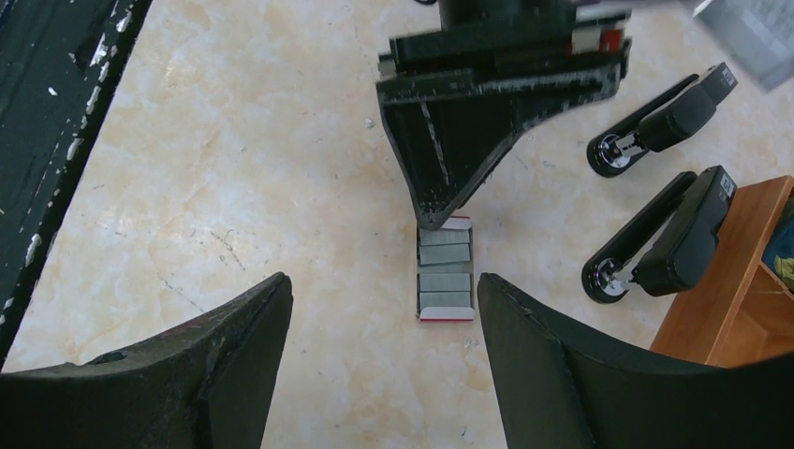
Tell me the distance from the camera to the black stapler near (676, 224). (in metres)
0.284
The black stapler near (676, 224): left or right of the hand?
right
